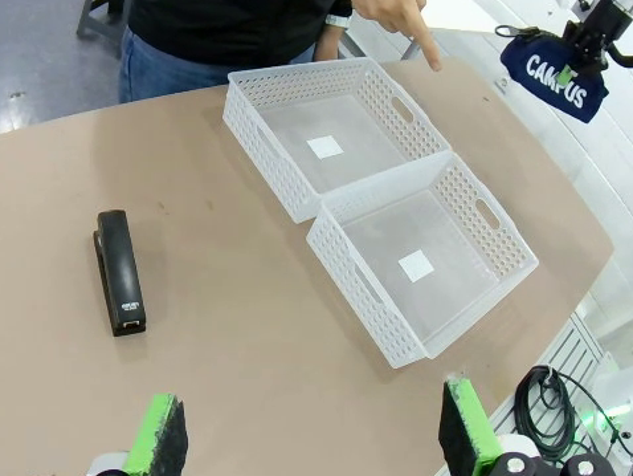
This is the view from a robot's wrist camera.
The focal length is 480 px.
**Question:** In the actual world, the spot at pixel (x=589, y=385) is how far from the spot at pixel (x=580, y=143)?
1. 726 mm
2. 1380 mm
**Answer:** 2

**Question:** The spot at pixel (x=344, y=64) — depth?
1. 1440 mm
2. 721 mm
**Answer:** 2

**Question:** please estimate depth for the spot at pixel (x=580, y=143)
1. 3770 mm
2. 2682 mm
3. 1908 mm
**Answer:** 3

**Question:** Determine the distance from the spot at pixel (x=491, y=252) to the spot at pixel (x=313, y=275).
1. 673 mm
2. 308 mm
**Answer:** 2

**Question:** For my depth test, please say which of the spot at pixel (x=502, y=106) and the spot at pixel (x=313, y=275) is the farther object.
1. the spot at pixel (x=502, y=106)
2. the spot at pixel (x=313, y=275)
**Answer:** 1

